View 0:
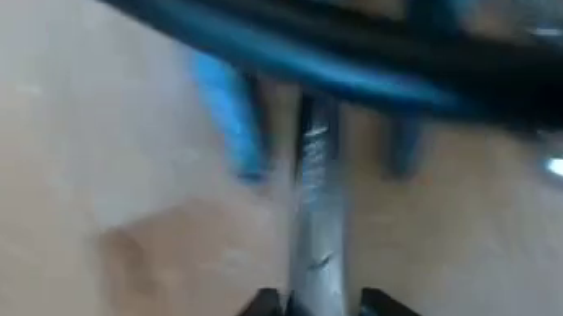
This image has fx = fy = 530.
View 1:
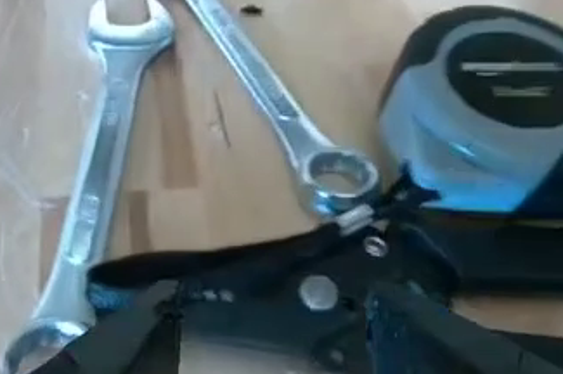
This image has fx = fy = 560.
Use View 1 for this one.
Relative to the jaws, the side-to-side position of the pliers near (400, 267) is 3.1 cm right.
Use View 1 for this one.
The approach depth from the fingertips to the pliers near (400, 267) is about 2.6 cm.
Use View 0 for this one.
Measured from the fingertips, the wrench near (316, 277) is 1.3 cm away.
